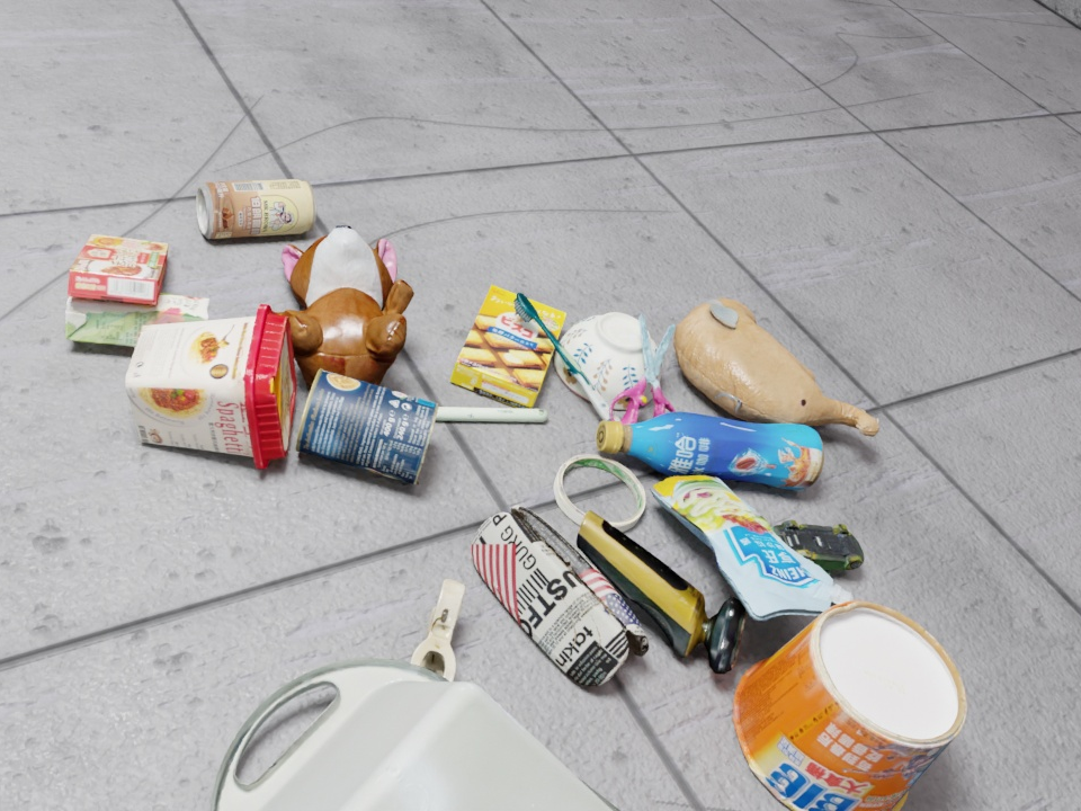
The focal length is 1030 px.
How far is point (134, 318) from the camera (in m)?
0.92
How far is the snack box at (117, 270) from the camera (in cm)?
96.0
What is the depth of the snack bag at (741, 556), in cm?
89.0
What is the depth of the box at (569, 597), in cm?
84.7
